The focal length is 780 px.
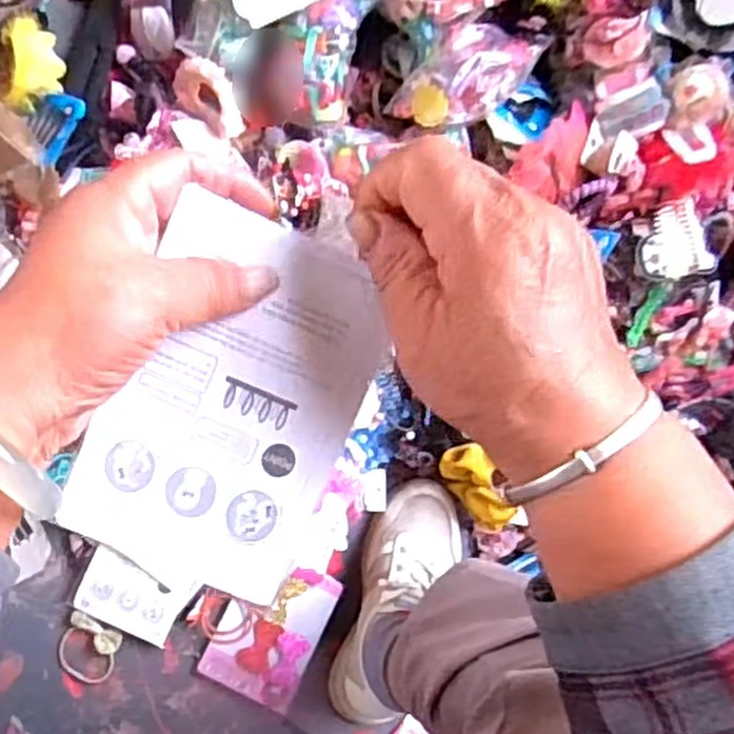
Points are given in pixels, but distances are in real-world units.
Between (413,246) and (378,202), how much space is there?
21 mm

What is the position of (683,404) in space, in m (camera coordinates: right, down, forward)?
(0.318, 0.051, 0.903)

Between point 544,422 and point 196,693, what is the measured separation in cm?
58.2

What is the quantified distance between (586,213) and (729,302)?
0.183m

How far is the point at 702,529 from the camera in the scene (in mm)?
276

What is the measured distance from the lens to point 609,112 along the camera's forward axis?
83.2cm

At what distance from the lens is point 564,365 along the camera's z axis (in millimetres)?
270

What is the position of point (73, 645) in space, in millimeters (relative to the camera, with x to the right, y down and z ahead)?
(-283, 269, 680)

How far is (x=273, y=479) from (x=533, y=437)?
0.098 metres

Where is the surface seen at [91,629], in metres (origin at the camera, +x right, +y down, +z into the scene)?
(-0.263, 0.251, 0.680)

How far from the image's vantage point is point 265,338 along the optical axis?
11.93 inches

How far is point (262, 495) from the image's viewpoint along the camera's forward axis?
303mm

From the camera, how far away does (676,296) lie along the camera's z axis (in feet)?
2.903

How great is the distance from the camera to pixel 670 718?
10.76 inches

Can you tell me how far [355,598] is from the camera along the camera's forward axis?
77.2cm

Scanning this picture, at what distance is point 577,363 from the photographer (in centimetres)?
27.5
